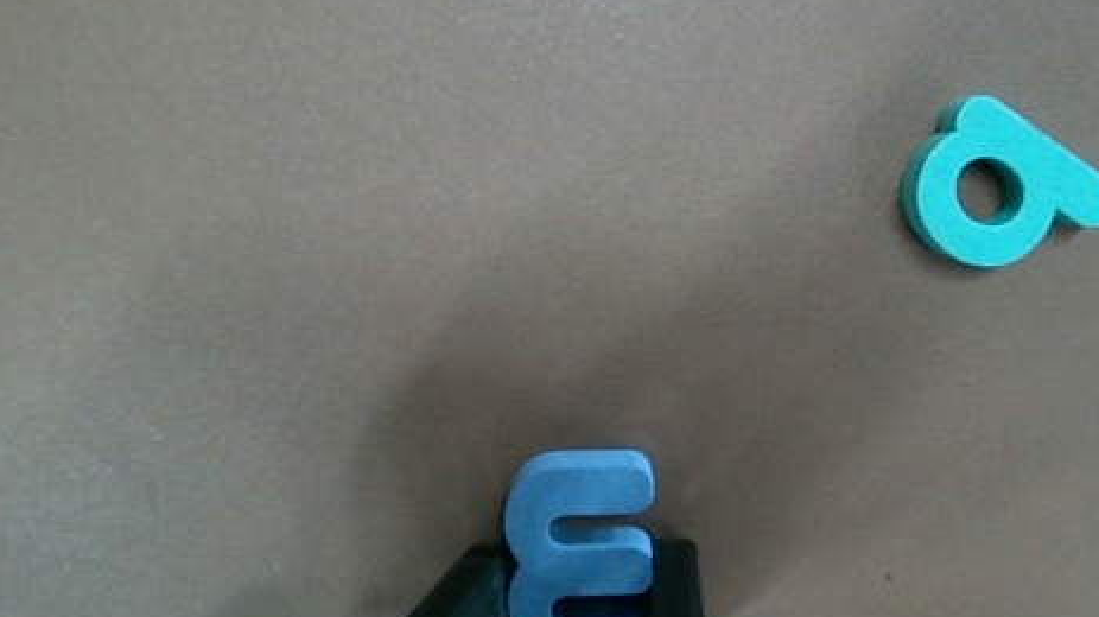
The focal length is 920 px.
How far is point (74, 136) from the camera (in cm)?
14.0
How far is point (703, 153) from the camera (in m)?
0.149
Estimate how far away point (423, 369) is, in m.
0.149
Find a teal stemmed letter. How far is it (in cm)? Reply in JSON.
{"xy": [1005, 181], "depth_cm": 15.3}
